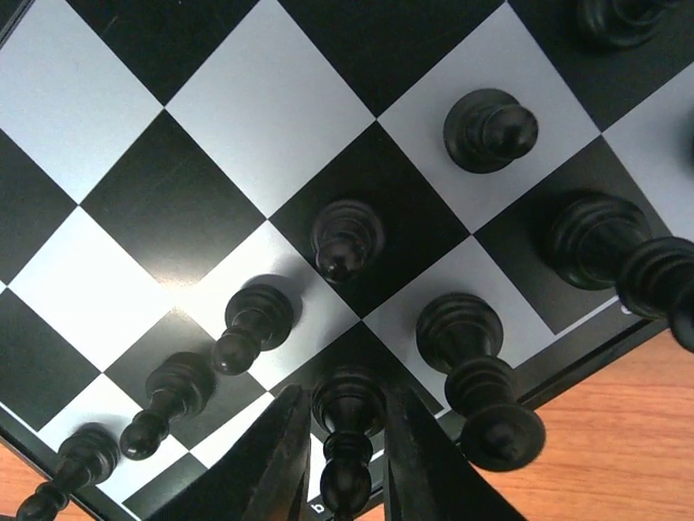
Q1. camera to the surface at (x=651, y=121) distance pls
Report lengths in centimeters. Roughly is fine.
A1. 8 cm

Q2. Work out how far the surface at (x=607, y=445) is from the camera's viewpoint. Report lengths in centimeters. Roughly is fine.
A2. 13 cm

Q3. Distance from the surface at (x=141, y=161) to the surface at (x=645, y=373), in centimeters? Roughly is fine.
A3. 14 cm

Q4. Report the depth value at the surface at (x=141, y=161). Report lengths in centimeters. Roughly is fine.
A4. 9 cm

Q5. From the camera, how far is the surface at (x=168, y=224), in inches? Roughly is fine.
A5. 4 in

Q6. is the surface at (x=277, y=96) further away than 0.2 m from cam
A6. no

